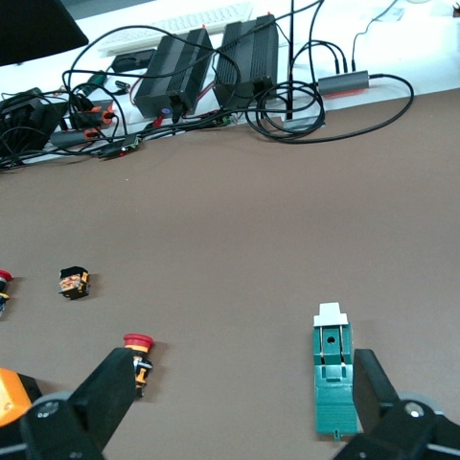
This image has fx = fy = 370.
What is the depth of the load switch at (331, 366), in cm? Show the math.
Real size ≈ 14.1 cm
Edge pixels: (325, 303), (339, 439)
Size in the image = √((339 − 325)² + (439 − 303)²) = 137 px
Depth = focal length × real size / size in the image = 370 × 14.1 / 137 = 38.1 cm
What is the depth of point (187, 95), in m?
0.766
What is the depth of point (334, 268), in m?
0.512
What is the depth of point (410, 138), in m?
0.610
